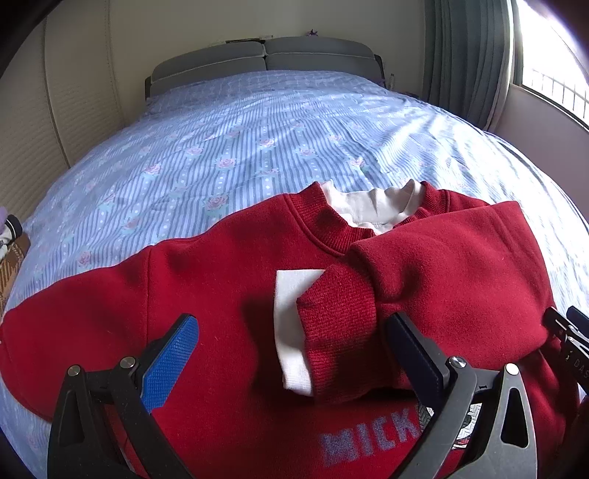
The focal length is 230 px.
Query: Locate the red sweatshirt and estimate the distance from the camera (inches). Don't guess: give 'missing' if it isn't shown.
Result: (228,324), 4.8 inches
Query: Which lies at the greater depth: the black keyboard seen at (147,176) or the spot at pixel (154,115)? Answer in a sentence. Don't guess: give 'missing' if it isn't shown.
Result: missing
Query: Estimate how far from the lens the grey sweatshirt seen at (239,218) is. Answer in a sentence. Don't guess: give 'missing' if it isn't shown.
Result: missing
